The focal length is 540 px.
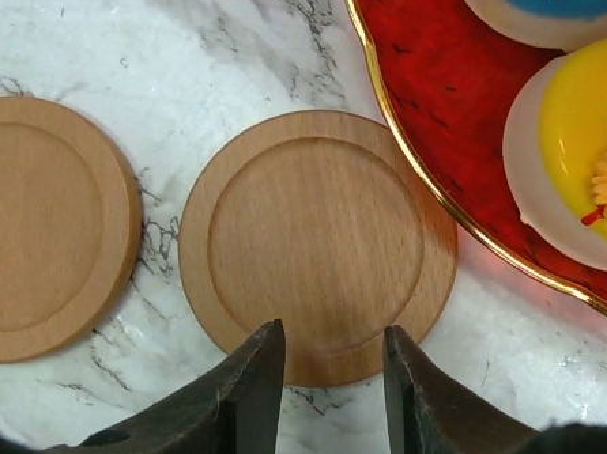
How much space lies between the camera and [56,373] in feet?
0.602

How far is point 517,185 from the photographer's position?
14.8 cm

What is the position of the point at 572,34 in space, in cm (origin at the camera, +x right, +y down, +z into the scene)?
(7.9, -5.7, 15.3)

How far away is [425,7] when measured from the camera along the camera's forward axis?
179 mm

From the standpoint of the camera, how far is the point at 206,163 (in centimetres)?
18.8

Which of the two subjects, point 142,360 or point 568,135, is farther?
point 142,360

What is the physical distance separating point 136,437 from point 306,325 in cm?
9.7

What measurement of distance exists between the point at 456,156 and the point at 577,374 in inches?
3.14

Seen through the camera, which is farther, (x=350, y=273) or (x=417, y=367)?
(x=350, y=273)

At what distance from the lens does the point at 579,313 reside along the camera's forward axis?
6.42 inches

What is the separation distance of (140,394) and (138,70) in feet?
0.368

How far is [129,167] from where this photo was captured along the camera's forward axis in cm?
19.1

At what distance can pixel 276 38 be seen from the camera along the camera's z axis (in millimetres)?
191

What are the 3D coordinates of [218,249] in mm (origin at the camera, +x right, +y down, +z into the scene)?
(-27, 8, 177)

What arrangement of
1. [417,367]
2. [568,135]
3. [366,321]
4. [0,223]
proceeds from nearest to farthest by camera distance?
[417,367]
[568,135]
[366,321]
[0,223]

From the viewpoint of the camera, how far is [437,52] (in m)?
0.177

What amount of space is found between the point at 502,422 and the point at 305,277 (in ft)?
0.324

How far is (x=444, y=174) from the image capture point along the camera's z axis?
0.152 m

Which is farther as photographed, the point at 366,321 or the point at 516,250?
the point at 366,321

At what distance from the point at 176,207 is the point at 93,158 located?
1.26 inches

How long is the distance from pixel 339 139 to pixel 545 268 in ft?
0.249

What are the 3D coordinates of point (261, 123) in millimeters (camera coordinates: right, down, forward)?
(-13, -34, 180)

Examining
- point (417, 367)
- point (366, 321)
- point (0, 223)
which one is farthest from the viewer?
point (0, 223)
